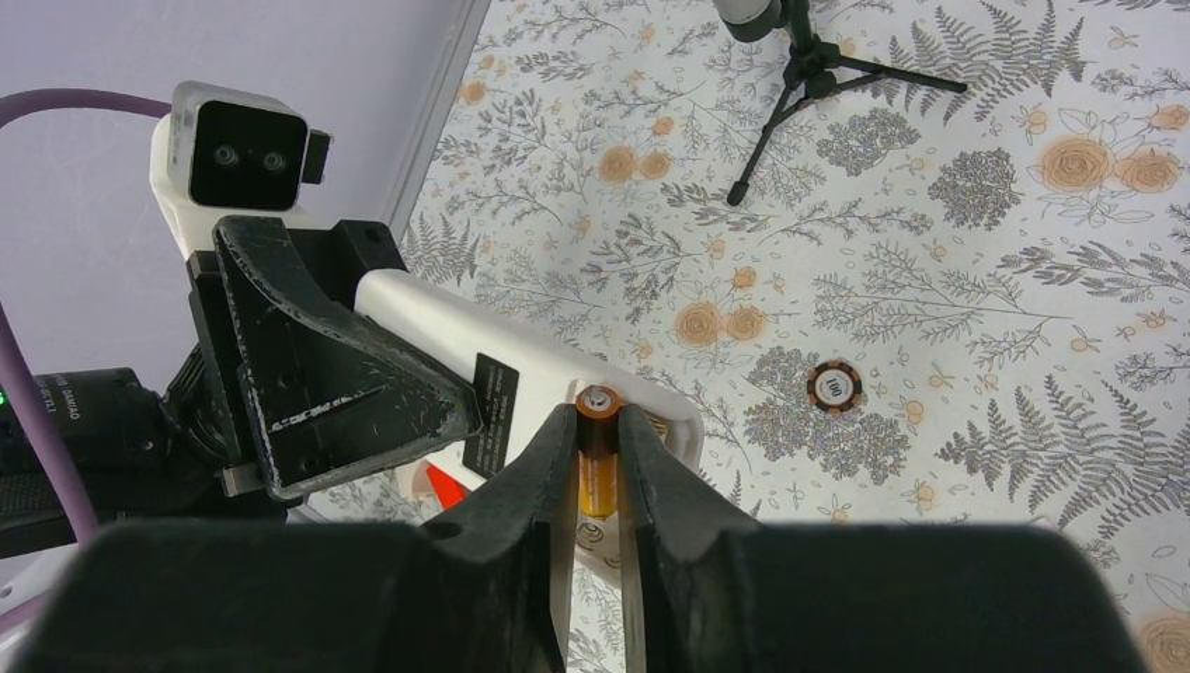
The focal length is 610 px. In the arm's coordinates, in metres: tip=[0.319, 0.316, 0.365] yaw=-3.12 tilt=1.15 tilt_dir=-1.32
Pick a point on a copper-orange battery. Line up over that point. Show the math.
Copper-orange battery: pixel (597, 403)
Going straight down, the gripper lands at: (817, 457)
Error right in the picture ≈ 0.004 m
Error up in the picture ≈ 0.002 m
Picture right, in the arm's axes = (cos(yaw), sin(yaw)) = (cos(-3.12), sin(-3.12)) = (-1.000, -0.022)
Picture up, in the arm's axes = (-sin(yaw), cos(yaw)) = (0.022, -1.000)
Move = error right * picture right + error up * picture up = 0.004 * (-1.000, -0.022) + 0.002 * (0.022, -1.000) = (-0.004, -0.002) m
Goal = tip + move = (0.319, 0.316) + (-0.004, -0.002) = (0.315, 0.314) m
Distance to move = sqrt((-0.004)^2 + (-0.002)^2) = 0.004 m
Lined up before the move (within 0.02 m)? 0.004 < 0.02, so yes
